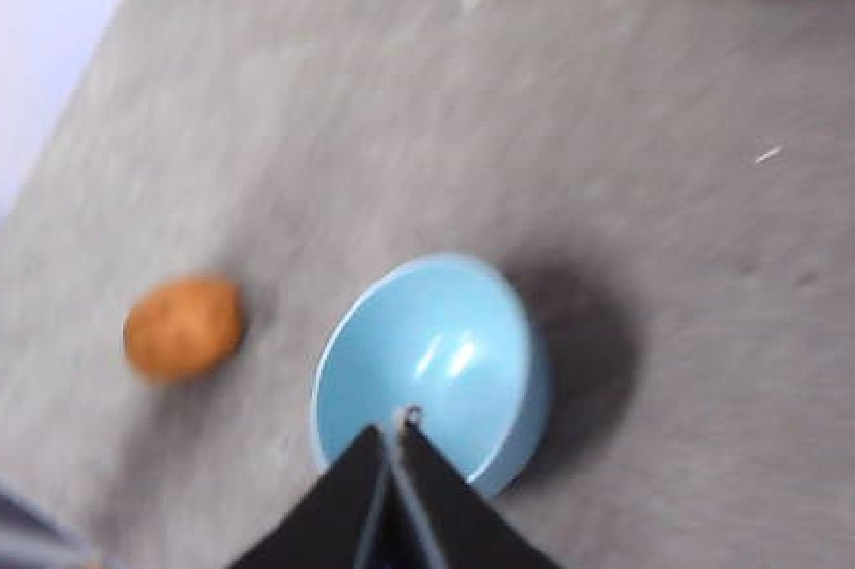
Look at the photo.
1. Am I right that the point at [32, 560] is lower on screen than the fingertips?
Yes.
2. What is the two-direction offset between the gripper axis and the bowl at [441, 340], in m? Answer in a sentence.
In the end effector's frame, pointing the fingers straight at the bowl at [441, 340] calls for a shift of 0.023 m right and 0.117 m down.
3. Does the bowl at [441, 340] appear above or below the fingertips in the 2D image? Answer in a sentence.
In the 2D image, the bowl at [441, 340] is above the fingertips.
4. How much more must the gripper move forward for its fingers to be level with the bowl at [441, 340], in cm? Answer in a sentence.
In the gripper's forward direction, the gap from the tips to the bowl at [441, 340] measures 28.1 cm.
